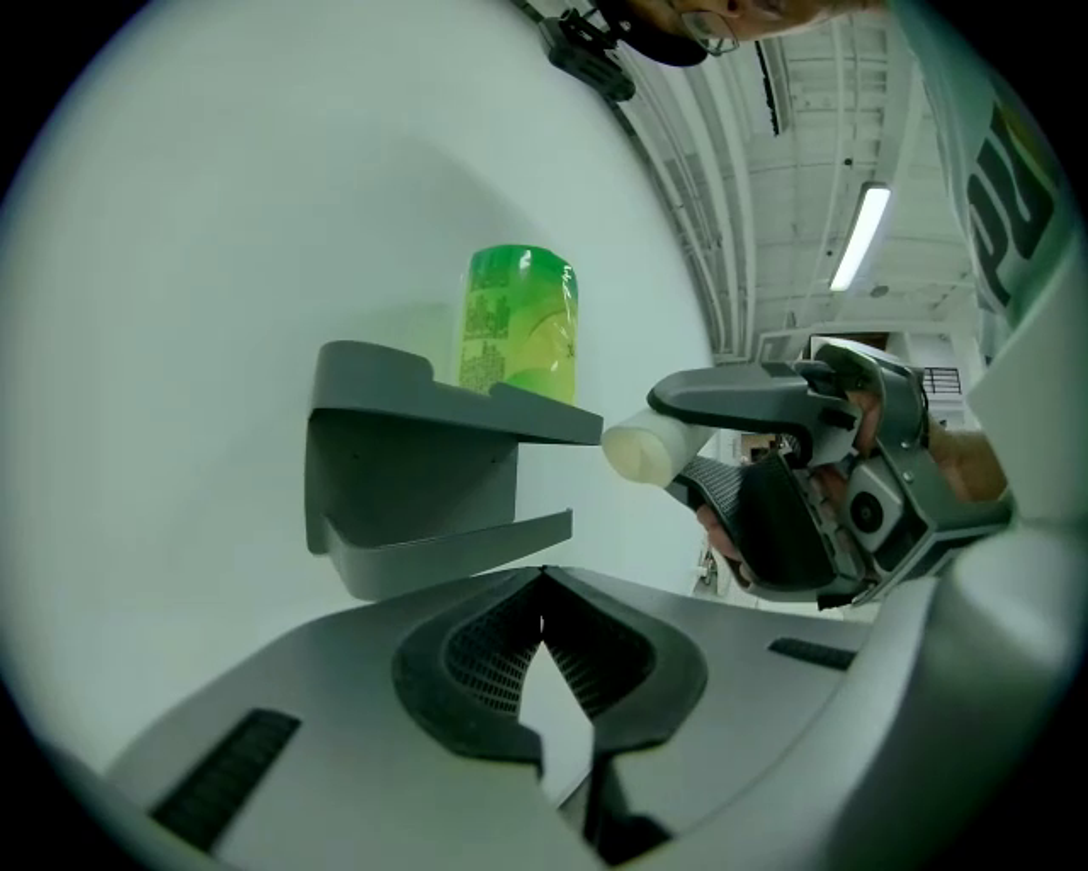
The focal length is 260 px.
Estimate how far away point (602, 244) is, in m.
0.394
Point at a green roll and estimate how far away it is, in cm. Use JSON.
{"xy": [522, 325], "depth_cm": 13.4}
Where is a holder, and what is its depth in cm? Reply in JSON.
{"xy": [417, 468], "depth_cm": 16.6}
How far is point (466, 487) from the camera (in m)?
0.198
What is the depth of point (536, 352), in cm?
13.7
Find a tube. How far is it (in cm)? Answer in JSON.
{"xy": [650, 448], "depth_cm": 12.0}
